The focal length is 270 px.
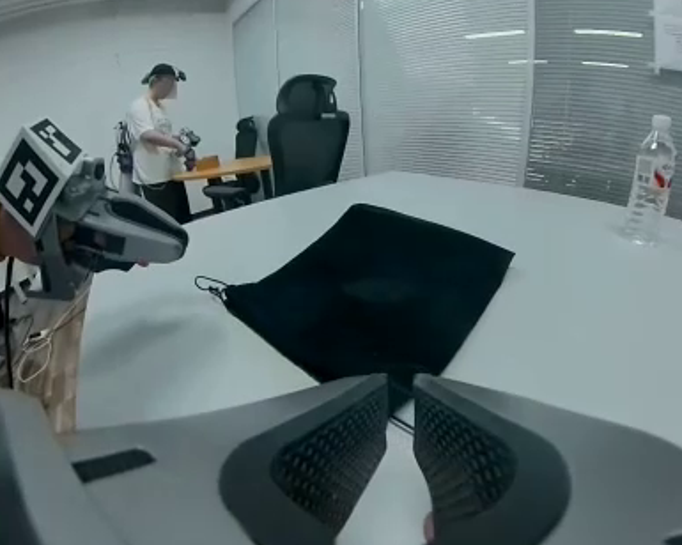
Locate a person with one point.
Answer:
(158,142)

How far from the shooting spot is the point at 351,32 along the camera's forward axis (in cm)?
136.7

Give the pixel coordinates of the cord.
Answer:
[403, 423]

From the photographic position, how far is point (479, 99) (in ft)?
3.31

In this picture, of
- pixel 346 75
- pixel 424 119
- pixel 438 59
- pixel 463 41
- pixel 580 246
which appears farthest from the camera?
pixel 346 75

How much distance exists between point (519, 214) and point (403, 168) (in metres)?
1.20

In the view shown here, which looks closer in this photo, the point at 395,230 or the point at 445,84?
the point at 395,230

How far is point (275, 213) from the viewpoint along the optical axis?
626 millimetres

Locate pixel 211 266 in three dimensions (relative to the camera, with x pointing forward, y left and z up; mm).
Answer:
(410, 200, 7)

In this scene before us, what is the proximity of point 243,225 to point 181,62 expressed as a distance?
3390 mm

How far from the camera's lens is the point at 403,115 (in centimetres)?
138.3

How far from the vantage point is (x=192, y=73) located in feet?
8.43

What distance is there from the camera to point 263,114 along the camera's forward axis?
257.5cm

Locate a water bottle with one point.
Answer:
[649, 181]

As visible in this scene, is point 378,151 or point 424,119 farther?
point 378,151

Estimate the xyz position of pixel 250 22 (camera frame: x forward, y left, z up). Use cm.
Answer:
(216.7, 111.0, 256.8)

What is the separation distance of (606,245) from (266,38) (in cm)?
305.8

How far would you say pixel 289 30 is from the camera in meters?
1.79

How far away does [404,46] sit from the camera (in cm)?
116.8

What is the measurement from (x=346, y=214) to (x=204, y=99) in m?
3.50
